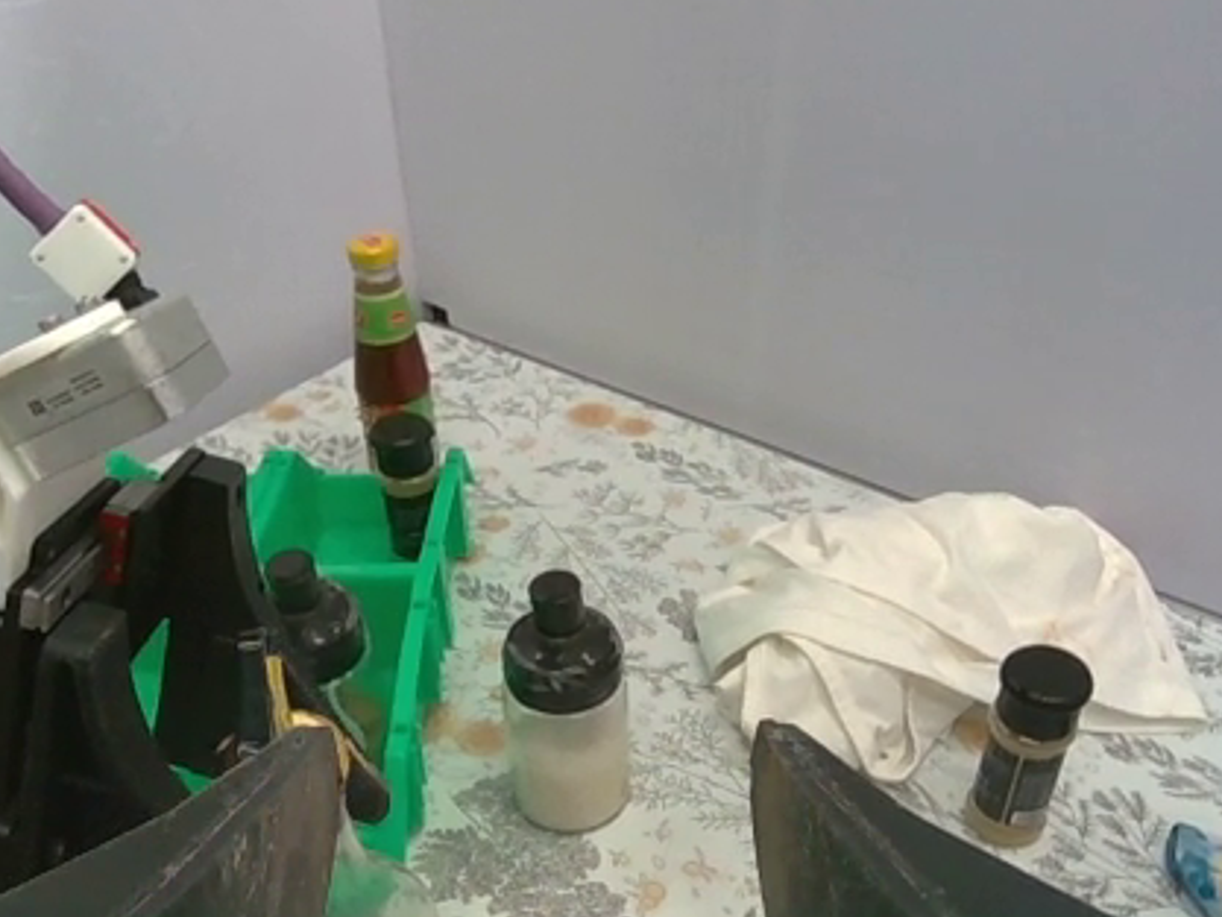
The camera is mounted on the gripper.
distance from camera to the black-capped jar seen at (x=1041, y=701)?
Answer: It's about 20.5 inches away.
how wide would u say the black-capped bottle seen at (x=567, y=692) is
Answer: About 2.3 inches, judging by the image.
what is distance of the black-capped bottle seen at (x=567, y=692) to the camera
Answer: That's 21.3 inches.
